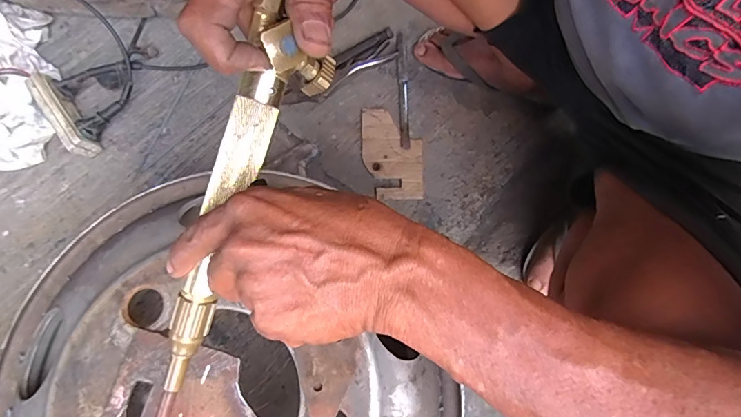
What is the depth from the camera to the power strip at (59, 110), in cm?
61.4
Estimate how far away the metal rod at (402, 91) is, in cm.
67.1
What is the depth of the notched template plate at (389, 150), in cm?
64.6
